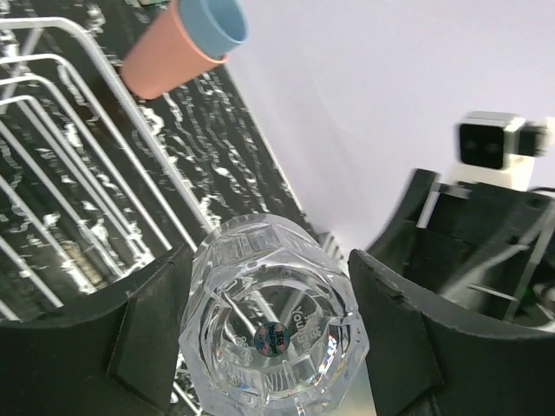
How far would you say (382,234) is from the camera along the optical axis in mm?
275

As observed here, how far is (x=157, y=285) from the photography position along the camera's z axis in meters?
0.10

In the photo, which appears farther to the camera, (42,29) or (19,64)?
(42,29)

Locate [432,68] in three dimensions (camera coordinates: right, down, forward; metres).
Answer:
(0.283, -0.263, 0.619)

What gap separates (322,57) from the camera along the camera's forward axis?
2.215ft

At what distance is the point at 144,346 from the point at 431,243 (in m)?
0.27

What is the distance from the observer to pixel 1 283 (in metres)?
0.28

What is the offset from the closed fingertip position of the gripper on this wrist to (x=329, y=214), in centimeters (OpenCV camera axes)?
(12.6, -1.1, 68.4)

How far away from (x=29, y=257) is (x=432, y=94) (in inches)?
26.38

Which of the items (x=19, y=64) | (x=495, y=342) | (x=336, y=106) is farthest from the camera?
(x=336, y=106)

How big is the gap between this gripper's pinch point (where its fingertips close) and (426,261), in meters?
0.19

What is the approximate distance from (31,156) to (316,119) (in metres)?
0.54

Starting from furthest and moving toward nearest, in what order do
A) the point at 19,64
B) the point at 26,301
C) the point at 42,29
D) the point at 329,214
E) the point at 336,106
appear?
the point at 329,214
the point at 336,106
the point at 42,29
the point at 19,64
the point at 26,301

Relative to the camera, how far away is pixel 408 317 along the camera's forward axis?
79mm

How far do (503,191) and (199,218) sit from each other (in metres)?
0.37

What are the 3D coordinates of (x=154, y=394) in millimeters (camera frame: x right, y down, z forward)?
(-34, 50, 91)

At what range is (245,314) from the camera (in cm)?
12.1

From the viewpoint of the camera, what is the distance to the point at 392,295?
9.2cm

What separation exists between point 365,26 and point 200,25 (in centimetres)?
38.3

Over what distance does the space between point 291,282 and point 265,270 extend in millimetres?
10

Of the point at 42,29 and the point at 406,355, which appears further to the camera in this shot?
the point at 42,29

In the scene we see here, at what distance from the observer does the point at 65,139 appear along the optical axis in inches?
14.13

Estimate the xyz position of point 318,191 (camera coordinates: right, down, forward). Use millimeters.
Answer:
(96, -48, 814)

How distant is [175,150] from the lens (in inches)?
19.34

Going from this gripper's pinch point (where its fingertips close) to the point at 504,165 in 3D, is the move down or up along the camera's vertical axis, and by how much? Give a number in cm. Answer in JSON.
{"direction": "up", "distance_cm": 5.7}

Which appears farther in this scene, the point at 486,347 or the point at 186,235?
the point at 186,235

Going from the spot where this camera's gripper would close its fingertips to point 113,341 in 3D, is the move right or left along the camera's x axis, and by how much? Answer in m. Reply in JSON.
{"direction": "left", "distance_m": 0.031}
